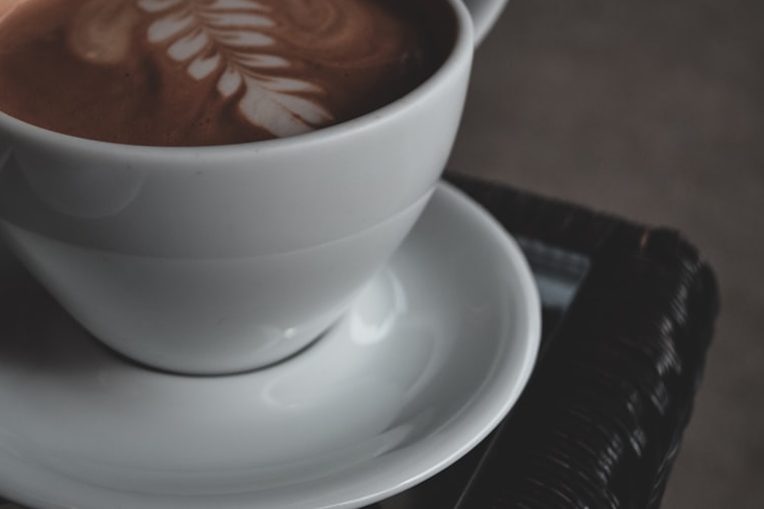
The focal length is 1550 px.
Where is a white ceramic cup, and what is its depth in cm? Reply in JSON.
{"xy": [224, 204], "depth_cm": 27.1}
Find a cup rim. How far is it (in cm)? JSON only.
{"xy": [209, 150], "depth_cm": 26.7}
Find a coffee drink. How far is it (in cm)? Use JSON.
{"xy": [205, 44], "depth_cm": 31.7}
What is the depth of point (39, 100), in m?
0.301
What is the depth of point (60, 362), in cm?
31.2
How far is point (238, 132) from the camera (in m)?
0.292
